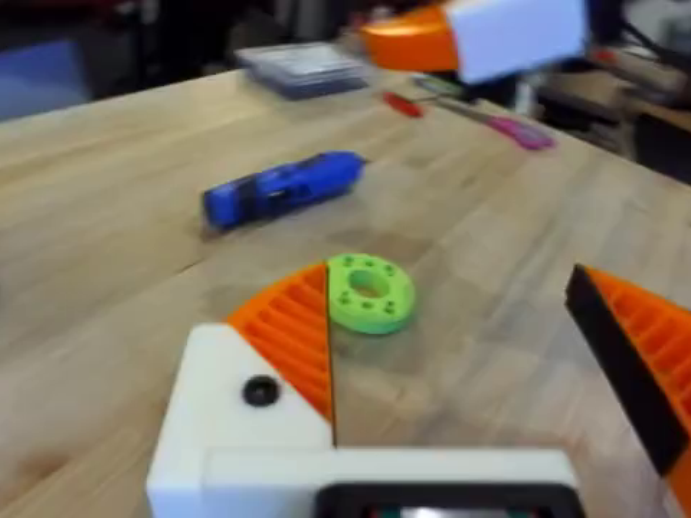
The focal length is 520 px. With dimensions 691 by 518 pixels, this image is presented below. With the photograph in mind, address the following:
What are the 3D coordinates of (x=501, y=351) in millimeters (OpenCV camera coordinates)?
(136, 81, 463)

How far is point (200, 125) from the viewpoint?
67.0 centimetres

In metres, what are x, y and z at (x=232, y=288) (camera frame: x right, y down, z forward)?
(-0.097, 0.025, 0.447)

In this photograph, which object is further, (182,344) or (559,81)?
(559,81)

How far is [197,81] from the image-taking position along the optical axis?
0.78 m

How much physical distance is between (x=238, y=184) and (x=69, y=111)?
282 millimetres

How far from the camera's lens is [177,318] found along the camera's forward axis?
0.41 metres

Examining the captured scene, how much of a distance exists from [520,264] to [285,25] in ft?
8.68

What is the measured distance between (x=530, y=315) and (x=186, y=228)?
0.34 meters

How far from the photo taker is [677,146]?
1.53m

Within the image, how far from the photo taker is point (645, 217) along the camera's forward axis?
0.74m

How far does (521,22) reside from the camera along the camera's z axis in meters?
0.22

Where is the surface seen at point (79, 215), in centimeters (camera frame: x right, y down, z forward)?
(-24.6, -4.1, 47.8)

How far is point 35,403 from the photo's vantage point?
0.33 meters

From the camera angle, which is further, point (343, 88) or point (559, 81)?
point (559, 81)

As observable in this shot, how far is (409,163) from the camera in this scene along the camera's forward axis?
28.02 inches

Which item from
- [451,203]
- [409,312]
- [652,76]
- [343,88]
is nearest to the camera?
[409,312]

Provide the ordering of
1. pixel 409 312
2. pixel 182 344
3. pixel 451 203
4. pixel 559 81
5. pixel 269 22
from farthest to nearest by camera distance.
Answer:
pixel 269 22, pixel 559 81, pixel 451 203, pixel 409 312, pixel 182 344

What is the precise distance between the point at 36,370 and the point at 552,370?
15.83 inches

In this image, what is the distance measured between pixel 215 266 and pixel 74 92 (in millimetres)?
1429

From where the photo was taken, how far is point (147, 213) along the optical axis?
1.648 feet

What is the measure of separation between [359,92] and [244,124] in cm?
26.1

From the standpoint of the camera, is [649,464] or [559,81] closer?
[649,464]
